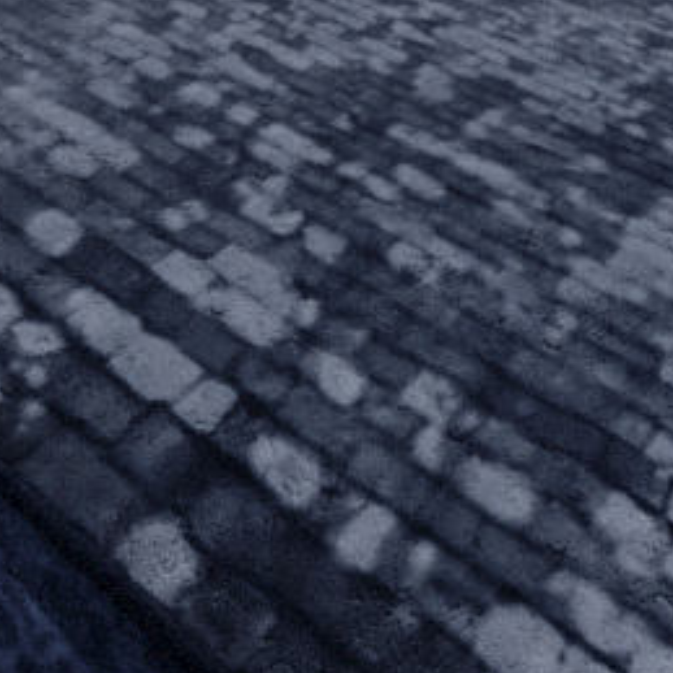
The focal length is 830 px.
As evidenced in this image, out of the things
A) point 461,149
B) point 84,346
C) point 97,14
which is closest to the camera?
point 84,346

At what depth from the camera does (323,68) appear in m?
5.71

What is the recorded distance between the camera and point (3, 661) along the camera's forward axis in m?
4.09

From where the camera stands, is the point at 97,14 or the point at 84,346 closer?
the point at 84,346

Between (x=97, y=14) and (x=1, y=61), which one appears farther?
(x=97, y=14)

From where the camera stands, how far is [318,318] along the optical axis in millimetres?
4400

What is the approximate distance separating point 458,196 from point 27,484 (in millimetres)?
2902

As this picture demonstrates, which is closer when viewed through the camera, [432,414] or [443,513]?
[443,513]

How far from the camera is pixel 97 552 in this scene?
3.61 meters

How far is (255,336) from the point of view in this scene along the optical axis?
430 cm

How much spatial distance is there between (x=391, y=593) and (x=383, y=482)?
1.55ft

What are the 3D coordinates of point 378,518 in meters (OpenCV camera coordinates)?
(0.16, 0.75, 3.85)

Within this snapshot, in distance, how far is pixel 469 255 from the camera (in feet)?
15.6

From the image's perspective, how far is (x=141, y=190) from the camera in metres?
4.79

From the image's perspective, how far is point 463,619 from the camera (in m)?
3.67

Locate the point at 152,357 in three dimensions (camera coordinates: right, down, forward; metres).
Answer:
(-0.94, 0.08, 4.17)

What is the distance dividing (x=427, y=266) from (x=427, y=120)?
1.31 meters

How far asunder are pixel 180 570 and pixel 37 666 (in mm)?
997

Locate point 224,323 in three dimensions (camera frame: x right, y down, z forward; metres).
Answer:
(-0.59, -0.09, 4.32)

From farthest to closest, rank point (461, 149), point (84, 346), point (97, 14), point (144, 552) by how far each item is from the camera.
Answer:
point (97, 14) → point (461, 149) → point (84, 346) → point (144, 552)

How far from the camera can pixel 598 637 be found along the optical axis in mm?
3693

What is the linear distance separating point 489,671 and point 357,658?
512mm

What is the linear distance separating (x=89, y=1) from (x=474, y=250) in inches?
142
